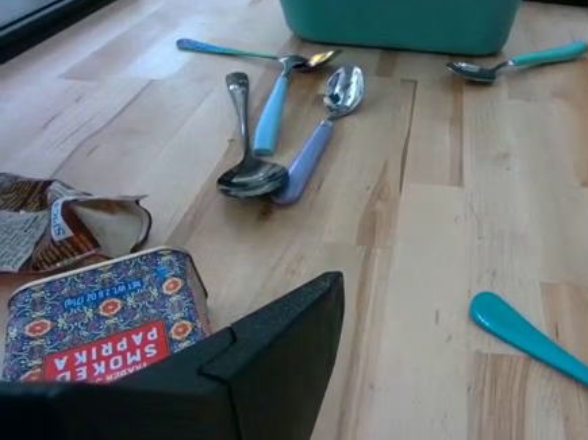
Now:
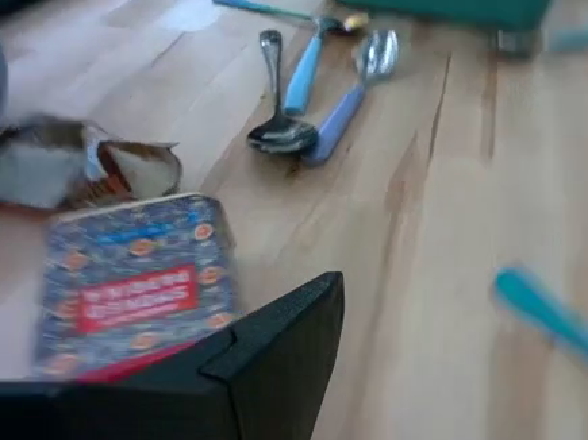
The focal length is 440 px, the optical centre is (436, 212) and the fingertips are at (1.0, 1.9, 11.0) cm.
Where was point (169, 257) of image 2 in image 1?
[138, 315]
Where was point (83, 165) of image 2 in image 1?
[47, 225]
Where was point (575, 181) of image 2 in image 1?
[543, 199]
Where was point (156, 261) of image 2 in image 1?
[124, 320]
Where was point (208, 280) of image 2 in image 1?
[179, 335]
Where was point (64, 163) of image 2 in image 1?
[27, 224]
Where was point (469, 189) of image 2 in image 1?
[441, 216]
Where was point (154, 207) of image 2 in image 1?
[121, 265]
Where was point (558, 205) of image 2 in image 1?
[529, 224]
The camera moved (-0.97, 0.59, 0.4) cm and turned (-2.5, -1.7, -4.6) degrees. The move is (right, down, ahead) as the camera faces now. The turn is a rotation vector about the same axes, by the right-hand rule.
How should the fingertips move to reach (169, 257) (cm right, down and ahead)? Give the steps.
Match in image 1: (138, 315)
Lens distortion: small, but the shift is too small to rely on once the turn is undone
Depth ≈ 17.2 cm
Right of the camera ≈ -10.6 cm
Down from the camera ≈ 1.8 cm
Offset = (right, down, depth) - fingertips = (-10.6, 1.8, 17.2) - (1.0, 1.9, 11.0) = (-11.6, -0.1, 6.2) cm
Would the fingertips close on that exact spot? no
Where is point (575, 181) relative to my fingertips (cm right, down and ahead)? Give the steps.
Match in image 1: (543, 199)
Lens distortion: small
Corrected for the turn = (543, 199) rotated by (2.5, 1.7, 4.6) degrees = (559, 189)
Shift in x = 559 - 575 = -16 px
Pixels from centre = 559 - 436 = 123 px
Depth = (focal length * move right - pixels from centre * move ahead) / shift = (440 * (-0.97) - 123 * 0.4) / (-16) = (-426.8 - 49.2) / (-16) = -476 / (-16) = 29.8 cm
Right of the camera = (x - centre x) * depth / focal length = (575 - 436) * 29.8 / 440 = 9.4 cm
Down from the camera = (y - centre y) * depth / focal length = (181 - 212) * 29.8 / 440 = -2.1 cm
Offset = (right, down, depth) - fingertips = (9.4, -2.1, 29.8) - (1.0, 1.9, 11.0) = (8.4, -4.0, 18.8) cm
Would the fingertips close on that exact spot? no
